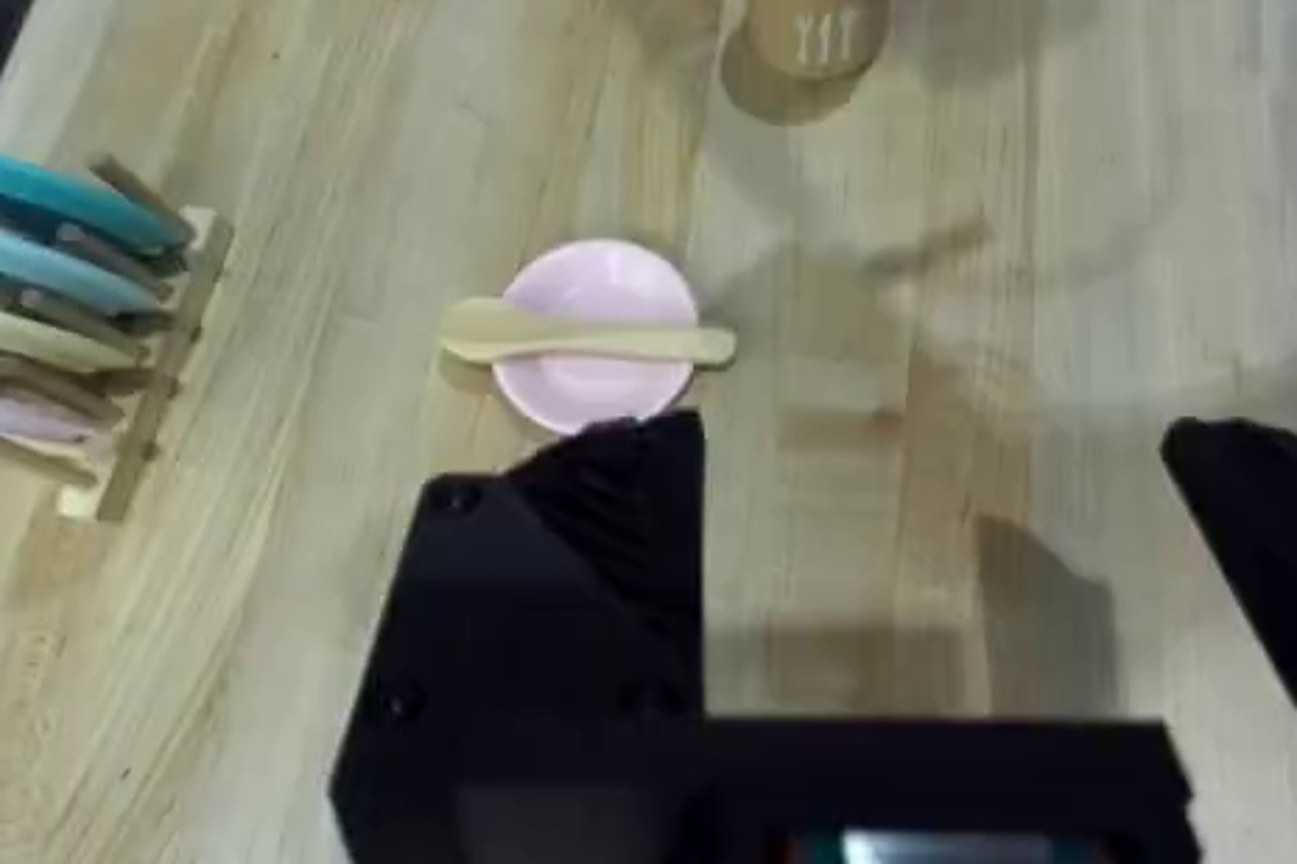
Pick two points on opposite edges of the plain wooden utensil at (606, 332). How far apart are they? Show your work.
Physical size ≈ 10.9 cm
Edge pixels: (440, 330), (733, 334)
Apparent size = √((733 - 440)² + (334 - 330)²) = 293 px
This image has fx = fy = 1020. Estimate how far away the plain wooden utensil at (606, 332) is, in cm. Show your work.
Distance = focal length · physical size / apparent size = 1020 · 10.9 / 293 = 37.9 cm
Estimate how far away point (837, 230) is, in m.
0.406
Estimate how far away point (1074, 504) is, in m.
0.363
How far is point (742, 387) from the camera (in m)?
0.385
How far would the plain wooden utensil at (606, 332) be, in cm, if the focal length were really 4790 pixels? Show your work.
Distance = focal length · physical size / apparent size = 4790 · 10.9 / 293 = 178.2 cm
